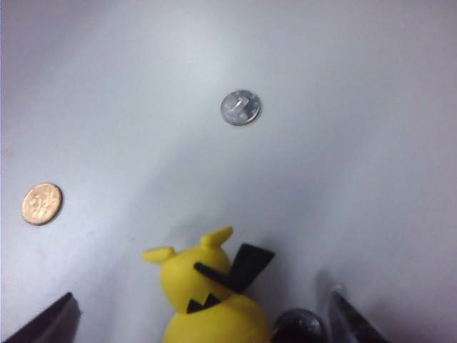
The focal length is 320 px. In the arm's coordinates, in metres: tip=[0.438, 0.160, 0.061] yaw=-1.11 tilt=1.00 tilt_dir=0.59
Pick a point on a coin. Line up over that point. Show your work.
Coin: pixel (41, 201)
Spot straight below the gripper: (209, 299)
Error right in the picture ≈ -0.089 m
Error up in the picture ≈ 0.043 m
Picture right, in the arm's axes = (cos(yaw), sin(yaw)) = (cos(-1.11), sin(-1.11)) = (0.445, -0.896)
Picture up, in the arm's axes = (-sin(yaw), cos(yaw)) = (0.896, 0.445)
Move = error right · picture right + error up · picture up = -0.089 · (0.445, -0.896) + 0.043 · (0.896, 0.445) = (-0.001, 0.099) m
Target = tip + move = (0.438, 0.160) + (-0.001, 0.099) = (0.437, 0.259) m
Distance to move = √((-0.001)² + 0.099²) = 0.099 m
Lined up before moving (within 0.02 m)? 0.099 ≥ 0.02, so no
